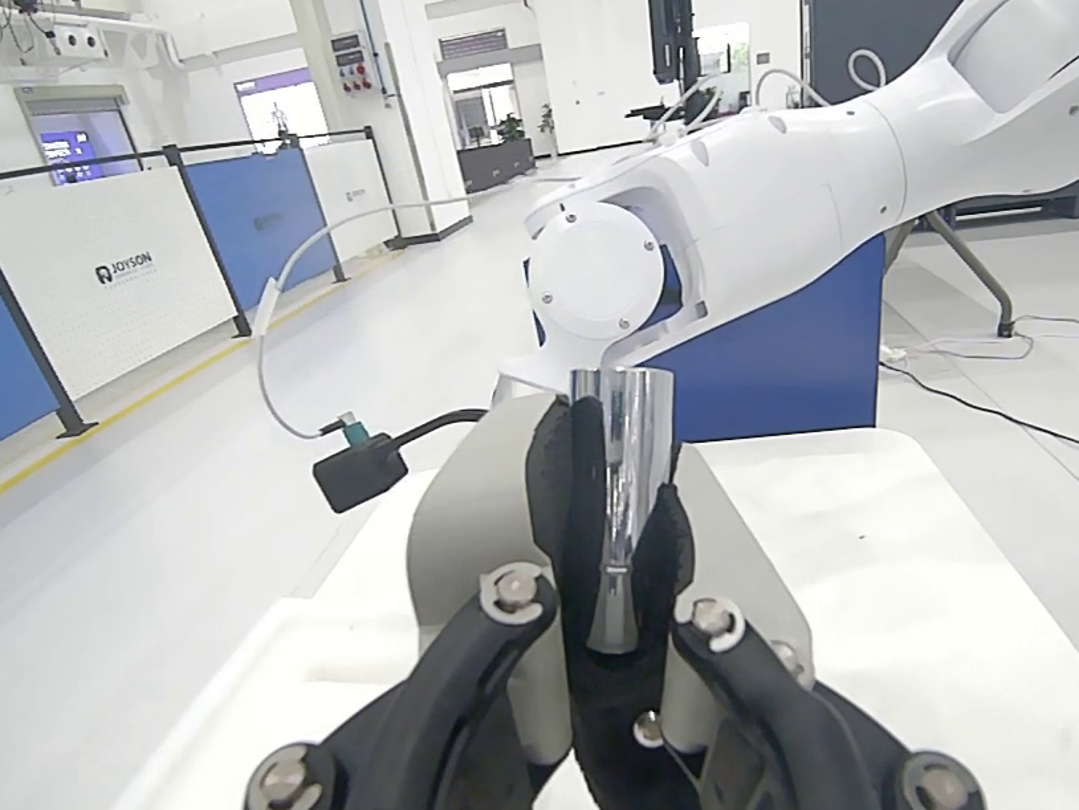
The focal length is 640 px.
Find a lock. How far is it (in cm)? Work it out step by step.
Location: (627, 450)
Edge pixels: (621, 367), (626, 651)
Size in pixels = √((626 − 621)² + (651 − 367)²) = 284 px
Physical size ≈ 4.9 cm
Distance from the camera = focal length × physical size ÷ size in pixels = 640 × 4.9 ÷ 284 = 11.0 cm
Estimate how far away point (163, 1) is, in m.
5.424
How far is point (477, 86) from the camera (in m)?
7.049
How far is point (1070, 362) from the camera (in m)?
2.141
